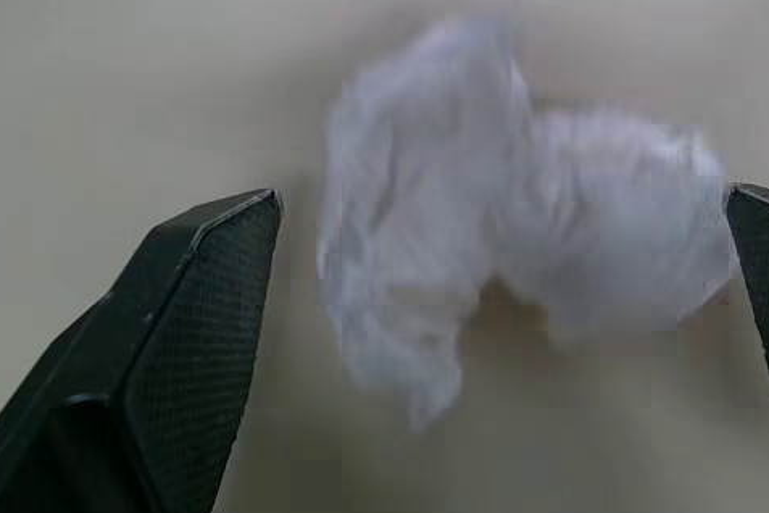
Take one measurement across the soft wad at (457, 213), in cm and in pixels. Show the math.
Physical size ≈ 5.8 cm
Edge pixels: (318, 271), (672, 126)
Size in pixels = sqrt((672 - 318)^2 + (271 - 126)^2) = 383 px
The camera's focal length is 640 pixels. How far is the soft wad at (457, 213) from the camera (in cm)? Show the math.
Distance from the camera = focal length * physical size / size in pixels = 640 * 5.8 / 383 = 9.7 cm
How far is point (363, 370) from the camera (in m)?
0.098
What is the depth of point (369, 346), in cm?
8.8
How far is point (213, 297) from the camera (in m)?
0.074
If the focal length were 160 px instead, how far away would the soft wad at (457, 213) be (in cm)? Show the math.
Distance from the camera = focal length * physical size / size in pixels = 160 * 5.8 / 383 = 2.4 cm
